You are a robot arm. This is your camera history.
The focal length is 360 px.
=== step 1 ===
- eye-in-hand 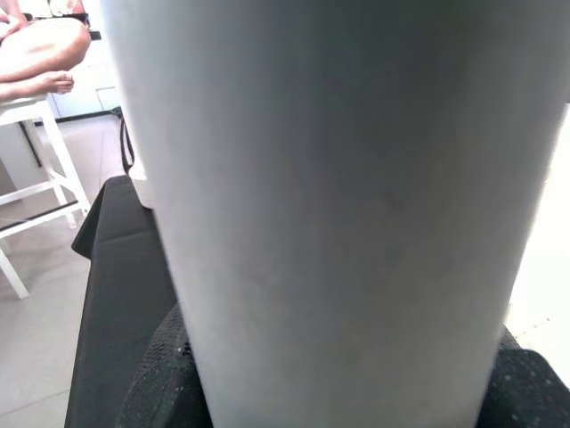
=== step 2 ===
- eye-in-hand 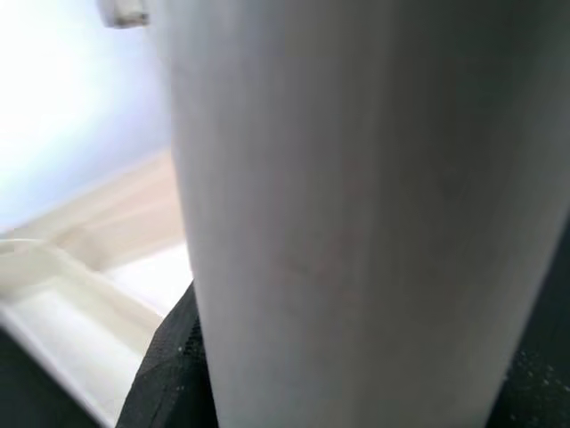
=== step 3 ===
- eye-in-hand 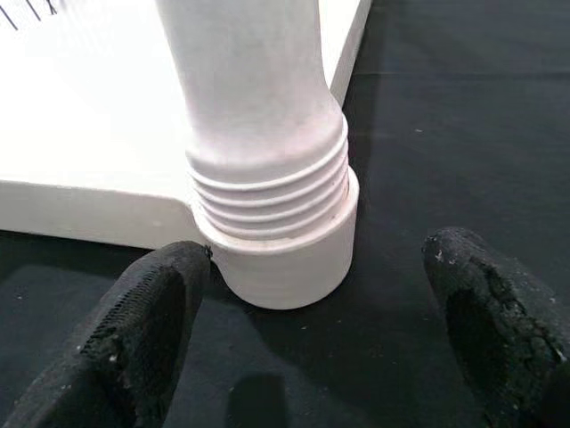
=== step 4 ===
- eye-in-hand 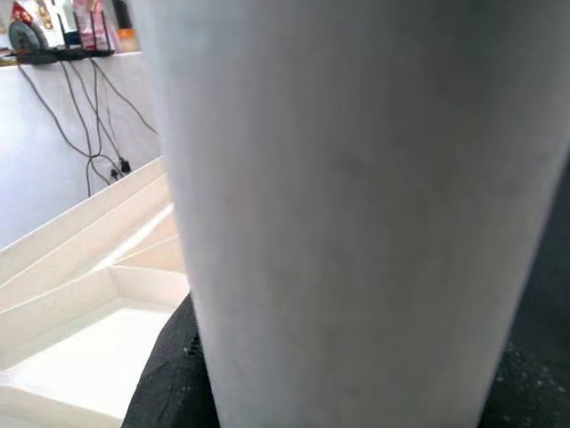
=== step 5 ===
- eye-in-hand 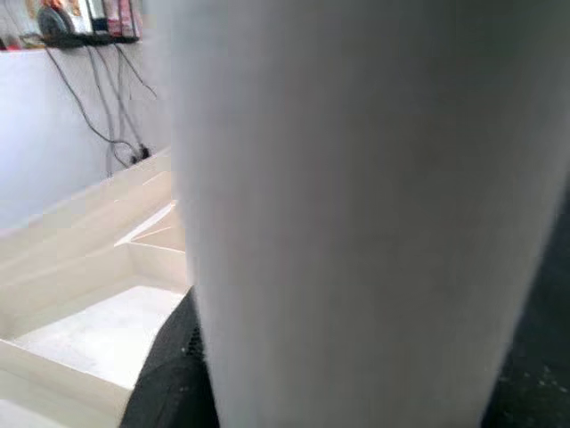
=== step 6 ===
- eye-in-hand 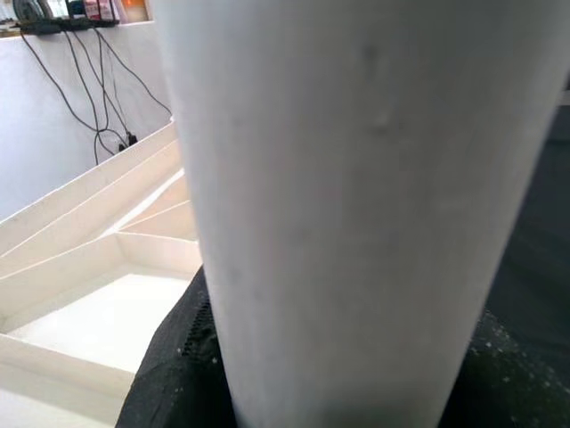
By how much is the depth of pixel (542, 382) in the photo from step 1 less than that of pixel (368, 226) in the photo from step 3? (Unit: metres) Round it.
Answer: 0.10 metres
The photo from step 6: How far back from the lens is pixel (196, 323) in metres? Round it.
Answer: around 0.06 metres
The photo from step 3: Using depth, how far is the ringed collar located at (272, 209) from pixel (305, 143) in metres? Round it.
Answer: around 0.02 metres
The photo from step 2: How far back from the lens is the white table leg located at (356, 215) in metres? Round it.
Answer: around 0.05 metres
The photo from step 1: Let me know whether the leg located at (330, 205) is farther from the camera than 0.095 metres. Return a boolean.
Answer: false
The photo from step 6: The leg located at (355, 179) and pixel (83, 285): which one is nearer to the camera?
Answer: the leg located at (355, 179)
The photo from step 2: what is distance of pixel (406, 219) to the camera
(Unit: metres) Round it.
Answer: around 0.05 metres
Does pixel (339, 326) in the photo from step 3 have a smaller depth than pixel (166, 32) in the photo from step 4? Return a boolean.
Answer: false
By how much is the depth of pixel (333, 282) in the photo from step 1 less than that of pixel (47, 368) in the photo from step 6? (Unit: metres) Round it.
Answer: 0.14 metres
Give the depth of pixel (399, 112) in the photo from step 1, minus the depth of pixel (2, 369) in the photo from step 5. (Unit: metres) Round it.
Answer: -0.15 metres
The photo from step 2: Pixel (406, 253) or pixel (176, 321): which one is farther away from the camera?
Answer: pixel (176, 321)
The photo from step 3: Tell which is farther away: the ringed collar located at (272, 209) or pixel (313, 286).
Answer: pixel (313, 286)
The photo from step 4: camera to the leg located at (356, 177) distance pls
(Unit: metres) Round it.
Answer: around 0.04 metres
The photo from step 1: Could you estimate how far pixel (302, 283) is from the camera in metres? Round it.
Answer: around 0.05 metres
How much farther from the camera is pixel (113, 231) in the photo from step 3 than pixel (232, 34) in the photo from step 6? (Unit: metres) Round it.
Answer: 0.11 metres
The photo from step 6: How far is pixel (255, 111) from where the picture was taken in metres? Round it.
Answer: around 0.04 metres
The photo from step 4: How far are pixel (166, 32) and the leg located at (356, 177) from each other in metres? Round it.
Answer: around 0.03 metres
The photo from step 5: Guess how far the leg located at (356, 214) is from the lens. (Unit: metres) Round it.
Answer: around 0.05 metres
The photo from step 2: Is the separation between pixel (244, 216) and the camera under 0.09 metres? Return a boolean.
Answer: true
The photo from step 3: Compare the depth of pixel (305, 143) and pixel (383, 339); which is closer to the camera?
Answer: pixel (305, 143)
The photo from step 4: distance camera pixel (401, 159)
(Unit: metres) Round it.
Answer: around 0.04 metres
